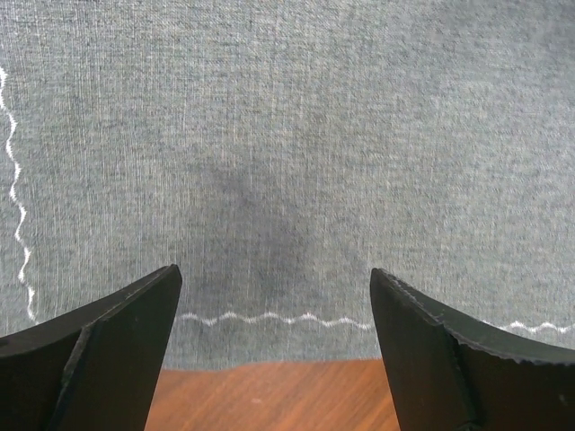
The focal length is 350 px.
**Less than 15 inches from the camera: is that where the spot at (203, 287) is?**
Yes.

**What's the distance to the spot at (80, 158) from the camera position? (in inches)**
7.2

**Please compute the straight-line distance between the spot at (116, 50) and the spot at (80, 158). (in inches)**
2.3

**How far is the spot at (203, 287) away from the spot at (536, 323)? (in inches)**
8.5

**How far does the camera sit from the spot at (210, 171)? (in inches)**
7.5

**I want to know how far the spot at (433, 147) is from the camera. (in inches)**
8.0

**How far off is the spot at (116, 50) from whoever took this picture? (in inches)**
7.0

**Tell me how far it is between the spot at (210, 171) and the spot at (433, 147). (in inches)**
5.0

